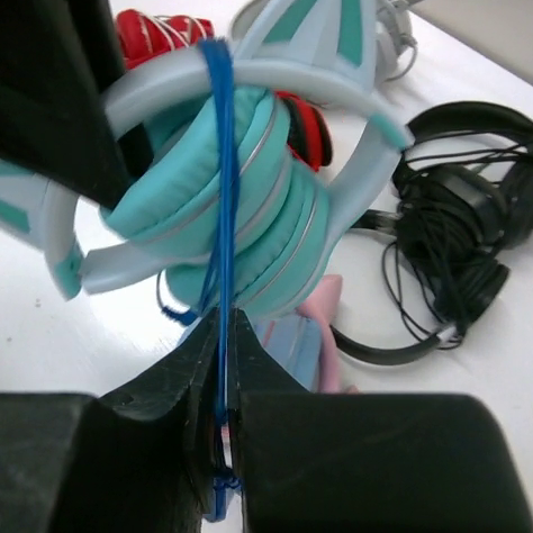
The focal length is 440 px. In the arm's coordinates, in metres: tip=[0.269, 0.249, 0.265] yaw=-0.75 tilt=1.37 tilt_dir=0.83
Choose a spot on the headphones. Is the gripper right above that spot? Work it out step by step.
Headphones: pixel (457, 218)
Where the gripper would land: (239, 429)
Gap right in the image ≈ 0.185 m
Gap up in the image ≈ 0.161 m
Image right, in the arm's axes = (cos(yaw), sin(yaw)) = (cos(-0.75), sin(-0.75)) = (0.732, -0.682)
Image up, in the arm's axes = (-sin(yaw), cos(yaw)) = (0.682, 0.732)
Move = gap right * image right + gap up * image up = 0.185 * (0.732, -0.682) + 0.161 * (0.682, 0.732) = (0.245, -0.008) m
Goal = tip + move = (0.269, 0.249) + (0.245, -0.008) = (0.514, 0.241) m
Distance to move = sqrt(0.245^2 + (-0.008)^2) = 0.245 m
Lined up (within 0.02 m)? 0.245 >= 0.02, so no
